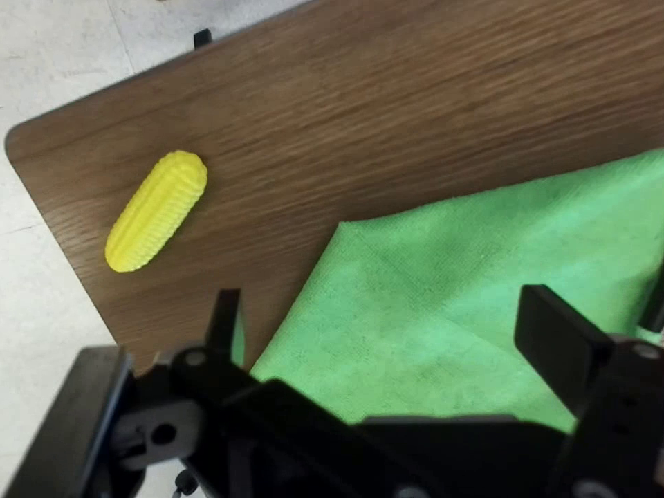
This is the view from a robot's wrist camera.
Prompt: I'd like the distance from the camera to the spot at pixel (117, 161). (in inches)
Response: 12.2 inches.

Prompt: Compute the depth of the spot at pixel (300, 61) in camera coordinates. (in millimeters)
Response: 286 millimeters.

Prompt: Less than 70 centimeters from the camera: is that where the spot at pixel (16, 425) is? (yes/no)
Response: No.

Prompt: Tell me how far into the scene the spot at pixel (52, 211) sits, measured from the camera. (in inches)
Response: 12.9 inches.

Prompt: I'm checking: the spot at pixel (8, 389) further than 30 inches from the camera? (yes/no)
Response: Yes.

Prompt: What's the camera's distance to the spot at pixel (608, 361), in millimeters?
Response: 119 millimeters.

